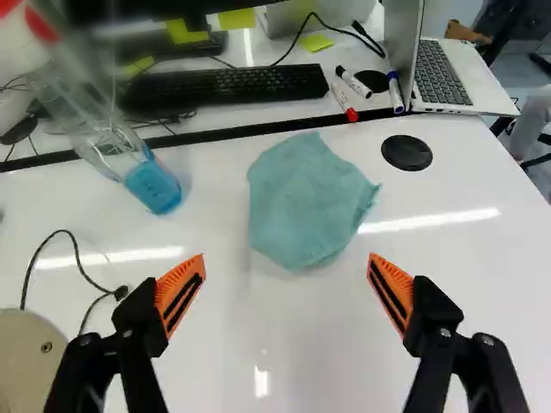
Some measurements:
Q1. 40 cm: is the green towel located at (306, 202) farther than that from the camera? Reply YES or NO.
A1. NO

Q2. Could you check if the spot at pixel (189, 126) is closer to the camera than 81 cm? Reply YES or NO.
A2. YES

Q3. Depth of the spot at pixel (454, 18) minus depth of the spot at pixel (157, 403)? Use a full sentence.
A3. From the camera, the spot at pixel (454, 18) is more distant than the spot at pixel (157, 403) by 155.8 cm.

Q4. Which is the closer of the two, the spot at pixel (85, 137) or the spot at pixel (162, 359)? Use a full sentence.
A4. Comparing the spot at pixel (85, 137) with the spot at pixel (162, 359), the nearer to the camera is the spot at pixel (85, 137).

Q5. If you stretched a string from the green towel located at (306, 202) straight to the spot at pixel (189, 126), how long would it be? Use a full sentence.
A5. The direct distance between the green towel located at (306, 202) and the spot at pixel (189, 126) works out to 31.6 cm.

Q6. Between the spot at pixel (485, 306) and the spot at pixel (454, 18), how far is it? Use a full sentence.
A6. The 3D distance between the spot at pixel (454, 18) and the spot at pixel (485, 306) comes to 253.4 cm.

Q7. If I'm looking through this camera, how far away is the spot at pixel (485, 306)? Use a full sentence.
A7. The spot at pixel (485, 306) lies at roughly 25.9 cm from the camera.

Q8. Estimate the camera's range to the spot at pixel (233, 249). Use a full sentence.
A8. The picture puts the spot at pixel (233, 249) at a depth of 31.0 cm.

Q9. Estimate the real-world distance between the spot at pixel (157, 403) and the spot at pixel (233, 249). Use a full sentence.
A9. The distance from the spot at pixel (157, 403) to the spot at pixel (233, 249) is 23.5 cm.

